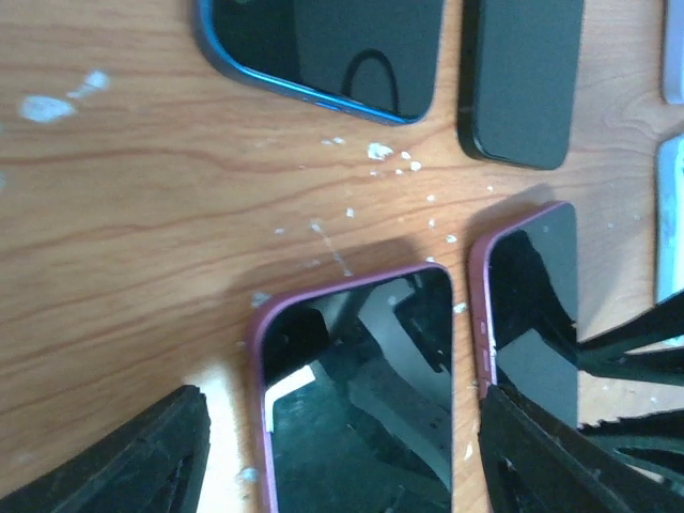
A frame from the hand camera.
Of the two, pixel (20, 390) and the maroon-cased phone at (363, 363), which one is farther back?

The maroon-cased phone at (363, 363).

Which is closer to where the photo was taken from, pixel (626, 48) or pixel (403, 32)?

Pixel (403, 32).

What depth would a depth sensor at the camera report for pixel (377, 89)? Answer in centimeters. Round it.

11 cm.

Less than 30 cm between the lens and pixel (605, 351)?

Yes.

